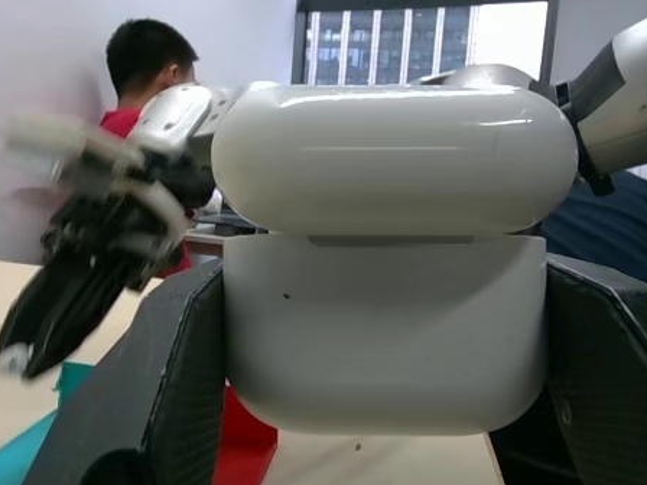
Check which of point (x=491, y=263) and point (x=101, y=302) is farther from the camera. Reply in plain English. point (x=101, y=302)
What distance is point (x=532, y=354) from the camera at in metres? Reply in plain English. Approximately 0.085 m.
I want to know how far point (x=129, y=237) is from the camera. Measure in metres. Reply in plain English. 0.286 m from the camera.
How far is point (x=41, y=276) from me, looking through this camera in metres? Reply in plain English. About 0.280 m.
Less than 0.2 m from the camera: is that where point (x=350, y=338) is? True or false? true
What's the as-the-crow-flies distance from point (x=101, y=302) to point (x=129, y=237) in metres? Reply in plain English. Around 0.036 m, point to point.
